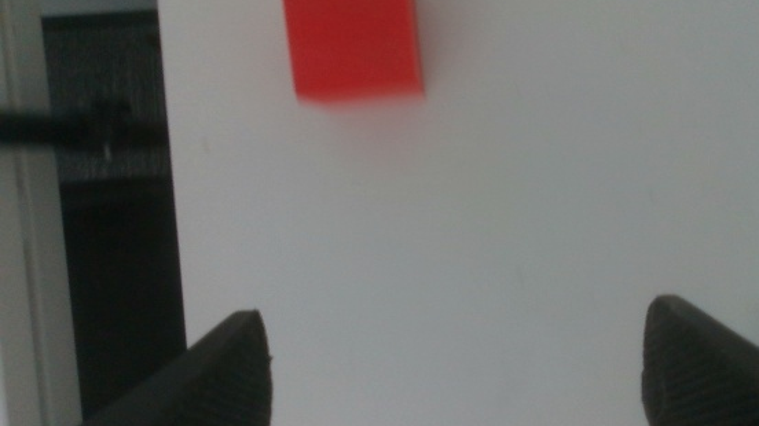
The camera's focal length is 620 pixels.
Prompt: How much lateral travel brings the tool tip in line with the red cube?
Response: Left 3.9 cm.

Prompt: how much further forward from the gripper tips to the red cube
Response: Approx. 15.4 cm.

